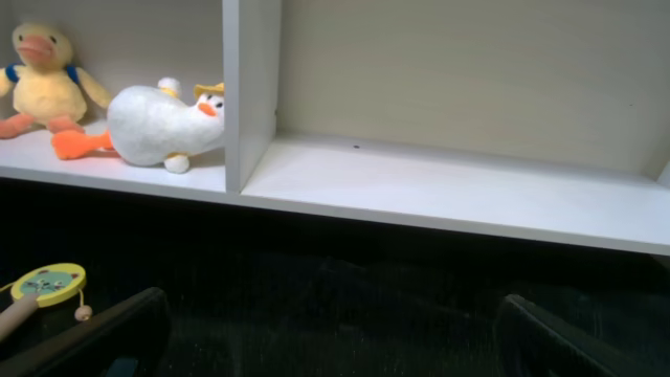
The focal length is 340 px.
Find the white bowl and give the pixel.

can't see any white bowl

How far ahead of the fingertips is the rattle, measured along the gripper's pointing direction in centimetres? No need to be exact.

13 cm

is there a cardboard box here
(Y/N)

N

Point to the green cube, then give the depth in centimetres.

not in the image

